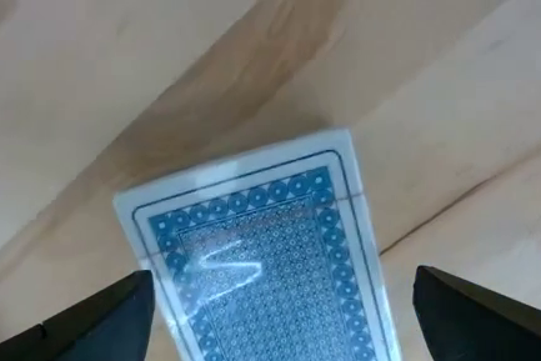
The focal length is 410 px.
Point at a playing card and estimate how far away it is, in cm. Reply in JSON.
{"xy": [263, 296], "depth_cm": 12.3}
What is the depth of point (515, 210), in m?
0.129
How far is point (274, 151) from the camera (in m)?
0.108
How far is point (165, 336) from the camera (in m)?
0.150
